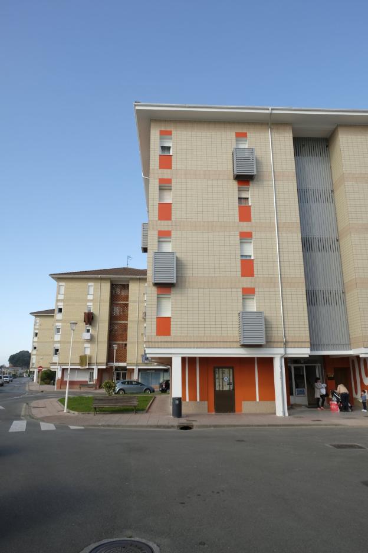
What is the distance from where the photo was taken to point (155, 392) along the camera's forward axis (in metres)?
40.9

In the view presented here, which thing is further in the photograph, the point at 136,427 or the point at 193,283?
the point at 193,283

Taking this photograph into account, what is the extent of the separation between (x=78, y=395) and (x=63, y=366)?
20730 millimetres

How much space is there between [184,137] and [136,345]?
36870mm

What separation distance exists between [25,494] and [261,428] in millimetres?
11216

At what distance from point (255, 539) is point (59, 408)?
62.8 feet

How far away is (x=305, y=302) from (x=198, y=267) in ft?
20.3

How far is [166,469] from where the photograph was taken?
26.3 feet

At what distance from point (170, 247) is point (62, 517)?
55.9 ft

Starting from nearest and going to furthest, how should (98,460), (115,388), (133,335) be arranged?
(98,460)
(115,388)
(133,335)

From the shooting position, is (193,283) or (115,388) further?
(115,388)

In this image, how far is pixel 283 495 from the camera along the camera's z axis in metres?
6.38

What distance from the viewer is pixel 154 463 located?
8578 millimetres

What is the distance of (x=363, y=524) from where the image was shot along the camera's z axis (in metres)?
5.20

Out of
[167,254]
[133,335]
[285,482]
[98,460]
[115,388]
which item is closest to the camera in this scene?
[285,482]

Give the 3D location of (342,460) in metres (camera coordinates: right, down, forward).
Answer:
(3.80, 4.42, 9.18)

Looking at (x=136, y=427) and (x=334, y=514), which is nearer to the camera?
(x=334, y=514)

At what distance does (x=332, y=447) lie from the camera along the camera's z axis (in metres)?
11.0

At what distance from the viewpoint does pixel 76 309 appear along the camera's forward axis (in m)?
54.6

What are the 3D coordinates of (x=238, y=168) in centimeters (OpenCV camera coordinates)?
(316, -627, 2214)

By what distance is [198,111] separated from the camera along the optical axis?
22.8m

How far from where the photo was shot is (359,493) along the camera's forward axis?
21.4ft

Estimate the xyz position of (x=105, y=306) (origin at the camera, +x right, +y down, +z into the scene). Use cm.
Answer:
(-1132, 437, 5497)
